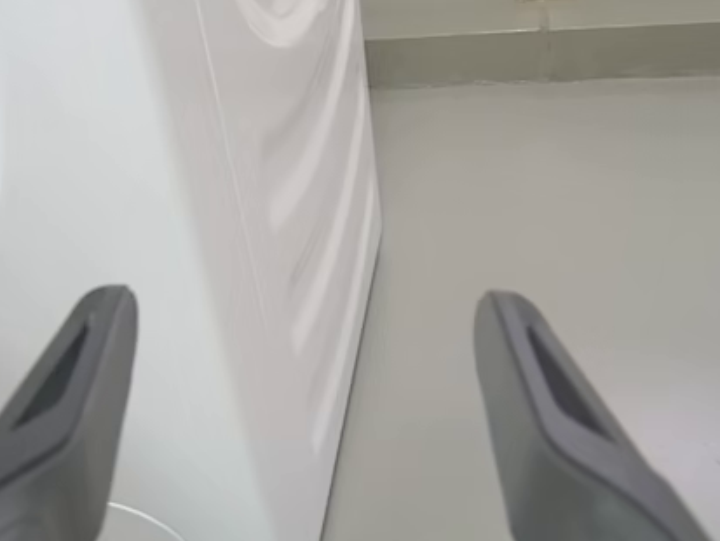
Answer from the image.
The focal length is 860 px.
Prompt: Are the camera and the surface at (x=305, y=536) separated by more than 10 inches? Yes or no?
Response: yes

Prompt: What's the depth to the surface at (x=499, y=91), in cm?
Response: about 107.4 centimeters

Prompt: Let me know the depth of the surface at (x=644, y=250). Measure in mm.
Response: about 811 millimeters

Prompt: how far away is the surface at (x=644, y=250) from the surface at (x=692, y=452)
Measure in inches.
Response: about 9.1 inches

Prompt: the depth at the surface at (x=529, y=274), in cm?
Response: about 79.6 centimeters

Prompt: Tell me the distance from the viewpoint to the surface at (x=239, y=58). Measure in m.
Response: about 0.390 meters

